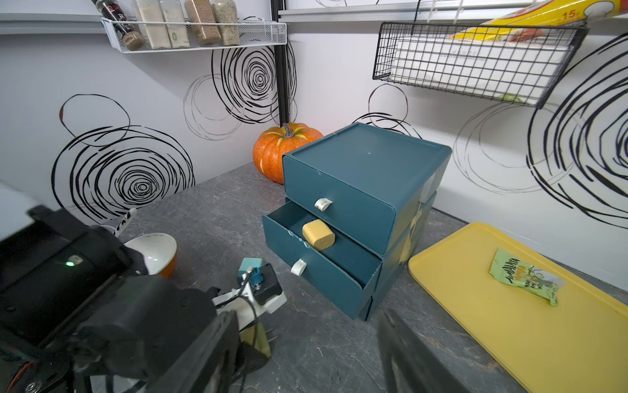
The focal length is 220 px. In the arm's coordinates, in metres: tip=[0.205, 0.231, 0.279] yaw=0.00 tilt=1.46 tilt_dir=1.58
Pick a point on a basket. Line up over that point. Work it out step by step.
Basket: pixel (476, 64)
Where the gripper would land: below the picture
Error right in the picture ≈ 0.250 m
Error up in the picture ≈ 0.322 m
Picture right, in the arm's axes = (cos(yaw), sin(yaw)) = (cos(0.00), sin(0.00)) = (1.000, 0.000)
Picture up, in the arm's axes = (-sin(yaw), cos(yaw)) = (0.000, 1.000)
Move = error right * picture right + error up * picture up = 0.250 * (1.000, 0.000) + 0.322 * (0.000, 1.000) = (0.250, 0.322) m
New position = tip + move = (0.205, 0.231) + (0.250, 0.322) = (0.455, 0.553) m
Distance to move = sqrt(0.250^2 + 0.322^2) = 0.408 m
Lined up before the move (within 0.02 m)? 0.408 >= 0.02, so no
